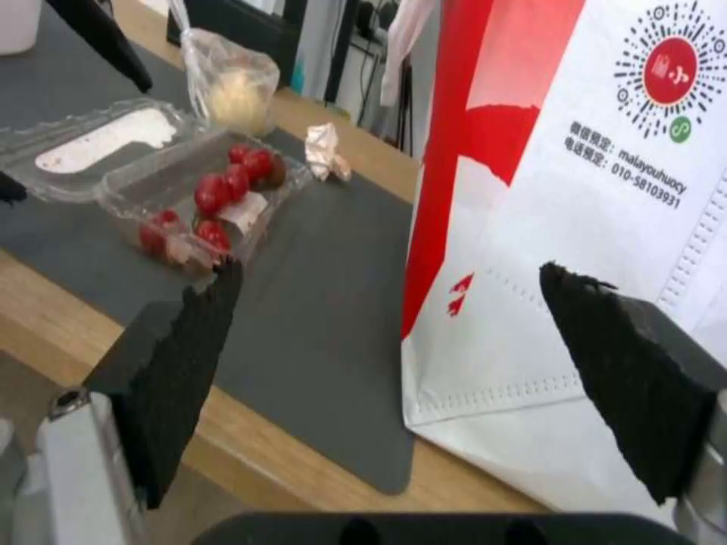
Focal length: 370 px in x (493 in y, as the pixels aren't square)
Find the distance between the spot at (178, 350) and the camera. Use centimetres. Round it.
around 9 centimetres
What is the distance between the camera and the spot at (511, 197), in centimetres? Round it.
around 20 centimetres
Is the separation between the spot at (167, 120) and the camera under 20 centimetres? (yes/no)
no
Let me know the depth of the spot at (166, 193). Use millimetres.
around 323 millimetres
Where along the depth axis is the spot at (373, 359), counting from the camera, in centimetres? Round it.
around 28 centimetres
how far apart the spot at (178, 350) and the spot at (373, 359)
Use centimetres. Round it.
around 21 centimetres
